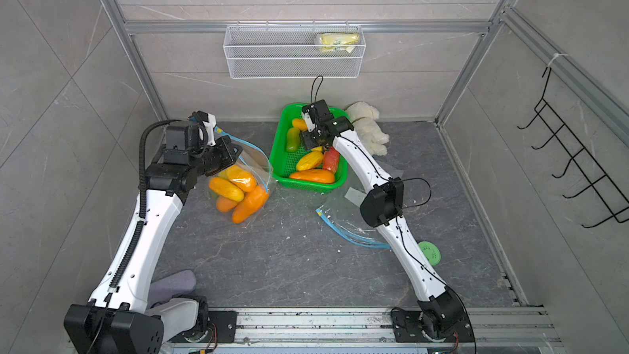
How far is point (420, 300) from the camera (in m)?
0.695
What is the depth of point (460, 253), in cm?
87.7
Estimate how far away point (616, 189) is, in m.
0.600
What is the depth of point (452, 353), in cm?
72.2
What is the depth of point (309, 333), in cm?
74.3
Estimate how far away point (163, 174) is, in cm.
51.2
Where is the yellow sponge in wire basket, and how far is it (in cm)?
(328, 41), 86.9 cm
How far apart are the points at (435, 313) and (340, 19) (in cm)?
84.9
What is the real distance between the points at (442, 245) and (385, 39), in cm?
69.8
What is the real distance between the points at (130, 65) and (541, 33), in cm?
126.5
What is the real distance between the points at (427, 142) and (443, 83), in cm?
23.6
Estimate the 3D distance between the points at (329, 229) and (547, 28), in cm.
81.0
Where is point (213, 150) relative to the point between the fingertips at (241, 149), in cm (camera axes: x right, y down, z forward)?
-4.6, 0.1, -10.5
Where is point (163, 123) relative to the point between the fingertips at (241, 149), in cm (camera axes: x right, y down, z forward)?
-13.7, -5.6, -15.7
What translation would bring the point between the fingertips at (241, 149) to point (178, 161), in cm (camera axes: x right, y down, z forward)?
-9.0, 2.1, -19.8
